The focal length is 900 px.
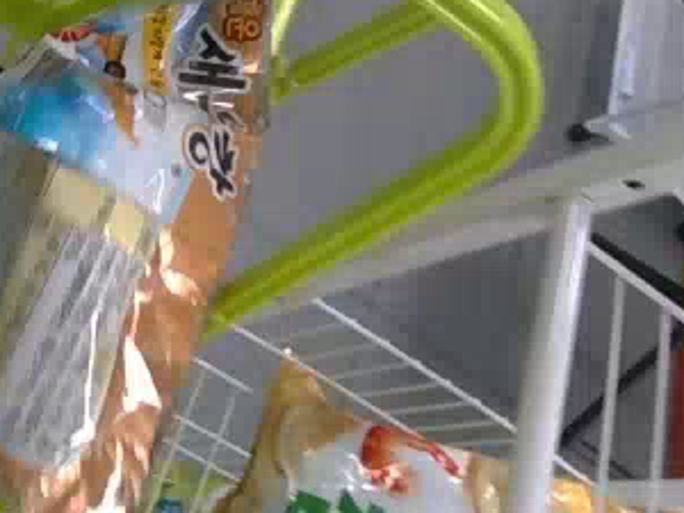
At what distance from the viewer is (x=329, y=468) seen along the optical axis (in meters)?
0.487

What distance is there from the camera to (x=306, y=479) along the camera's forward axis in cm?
48.4

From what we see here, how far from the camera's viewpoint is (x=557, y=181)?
303 mm

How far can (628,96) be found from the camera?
192.7 cm

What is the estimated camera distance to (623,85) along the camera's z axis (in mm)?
1928

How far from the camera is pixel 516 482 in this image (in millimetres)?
254

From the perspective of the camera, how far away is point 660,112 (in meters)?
1.988
